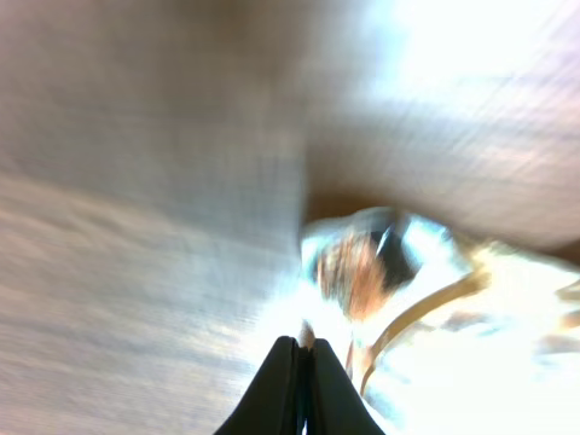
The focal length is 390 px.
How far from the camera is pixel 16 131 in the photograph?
0.142 m

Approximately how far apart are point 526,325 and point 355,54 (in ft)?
0.427

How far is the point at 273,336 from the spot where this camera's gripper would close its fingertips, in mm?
88

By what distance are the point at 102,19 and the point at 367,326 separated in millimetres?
150

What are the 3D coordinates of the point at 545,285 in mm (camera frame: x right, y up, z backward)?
(103, -27, -154)

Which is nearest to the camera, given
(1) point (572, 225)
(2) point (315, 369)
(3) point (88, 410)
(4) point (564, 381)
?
(2) point (315, 369)

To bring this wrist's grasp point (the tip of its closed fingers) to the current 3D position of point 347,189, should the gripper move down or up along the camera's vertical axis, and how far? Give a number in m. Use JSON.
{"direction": "up", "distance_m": 0.044}

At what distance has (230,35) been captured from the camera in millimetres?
124

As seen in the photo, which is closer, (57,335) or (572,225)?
(572,225)

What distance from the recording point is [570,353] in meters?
0.166

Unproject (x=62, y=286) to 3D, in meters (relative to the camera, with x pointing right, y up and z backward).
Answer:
(-0.100, -0.030, -0.174)

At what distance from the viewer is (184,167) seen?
0.145 metres

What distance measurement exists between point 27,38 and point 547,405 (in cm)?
26.0

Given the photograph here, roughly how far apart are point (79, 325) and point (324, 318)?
0.114 m

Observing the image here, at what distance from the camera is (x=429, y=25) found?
119mm

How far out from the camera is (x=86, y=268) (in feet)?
0.553

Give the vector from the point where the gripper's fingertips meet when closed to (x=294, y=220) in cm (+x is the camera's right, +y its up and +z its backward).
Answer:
(0.0, 3.3, -5.7)

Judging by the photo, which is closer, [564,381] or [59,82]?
[59,82]

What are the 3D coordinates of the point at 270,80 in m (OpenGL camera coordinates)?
(-0.006, 0.045, -0.129)

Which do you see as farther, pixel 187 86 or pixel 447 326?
pixel 447 326

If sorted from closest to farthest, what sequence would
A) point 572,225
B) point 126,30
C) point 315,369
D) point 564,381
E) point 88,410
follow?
point 315,369 → point 126,30 → point 572,225 → point 564,381 → point 88,410

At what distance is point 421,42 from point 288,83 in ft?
0.143

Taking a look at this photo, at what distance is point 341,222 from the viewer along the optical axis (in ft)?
0.497

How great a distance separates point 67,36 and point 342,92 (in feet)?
0.297

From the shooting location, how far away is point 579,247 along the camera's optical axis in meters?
0.150

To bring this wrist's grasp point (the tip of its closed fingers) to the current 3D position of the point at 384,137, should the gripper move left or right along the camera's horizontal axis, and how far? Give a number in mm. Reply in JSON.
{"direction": "right", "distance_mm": 31}

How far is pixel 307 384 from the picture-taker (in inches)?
3.02
